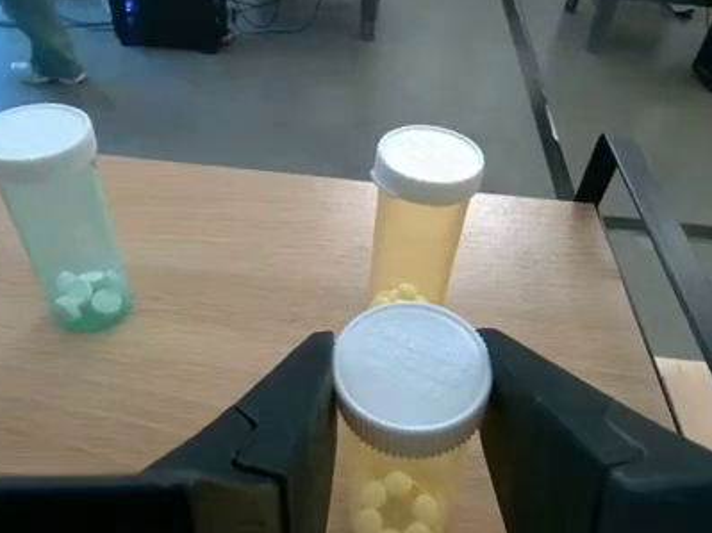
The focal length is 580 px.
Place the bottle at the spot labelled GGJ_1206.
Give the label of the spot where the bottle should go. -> GGJ_1206
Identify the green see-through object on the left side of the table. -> It is a pill bottle with a white lid and some tablets inside.
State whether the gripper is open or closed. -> The gripper is closed around a bottle.
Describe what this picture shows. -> A black gripper is around a yellowish pill bottle at a wooden table, with another yellowish bottle behind it and a green one to the left.
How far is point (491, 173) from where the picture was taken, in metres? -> 2.1
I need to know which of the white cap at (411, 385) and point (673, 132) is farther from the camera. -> point (673, 132)
